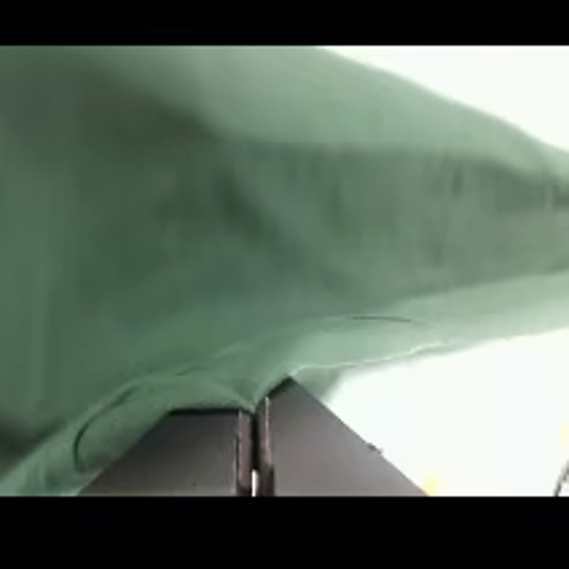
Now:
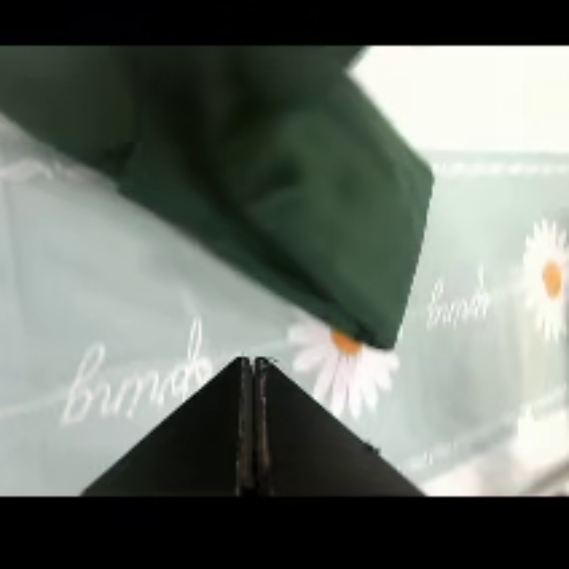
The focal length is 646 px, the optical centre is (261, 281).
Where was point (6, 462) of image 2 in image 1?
out of view
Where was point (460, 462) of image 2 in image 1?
out of view
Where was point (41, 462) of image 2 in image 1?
out of view
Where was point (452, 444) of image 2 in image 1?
out of view
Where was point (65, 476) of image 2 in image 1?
out of view
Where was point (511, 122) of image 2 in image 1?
out of view
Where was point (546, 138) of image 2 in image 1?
out of view
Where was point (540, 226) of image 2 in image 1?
out of view
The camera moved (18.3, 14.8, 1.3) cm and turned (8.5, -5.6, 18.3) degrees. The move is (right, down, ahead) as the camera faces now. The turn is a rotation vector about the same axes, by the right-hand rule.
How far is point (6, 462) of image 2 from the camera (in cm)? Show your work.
Match in image 1: out of view, so can't triangulate
Depth ~ 30.9 cm
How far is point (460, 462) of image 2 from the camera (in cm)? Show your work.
Match in image 1: out of view, so can't triangulate
Depth ~ 54.5 cm
